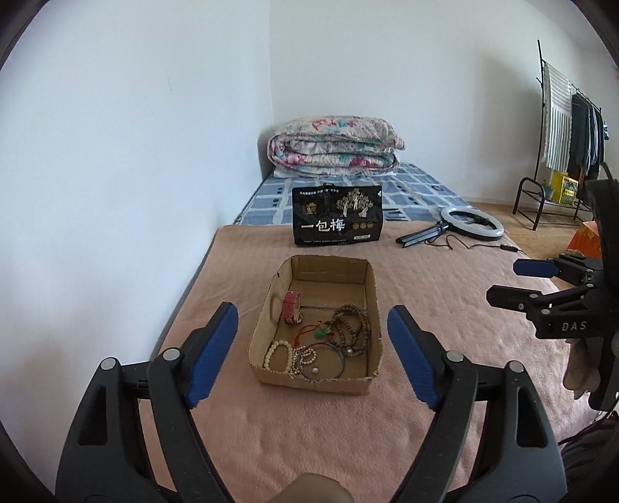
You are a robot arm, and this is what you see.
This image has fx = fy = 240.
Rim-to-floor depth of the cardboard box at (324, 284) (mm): 56
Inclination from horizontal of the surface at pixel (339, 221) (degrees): 72
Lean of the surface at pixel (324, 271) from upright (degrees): 11
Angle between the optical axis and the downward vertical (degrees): 57
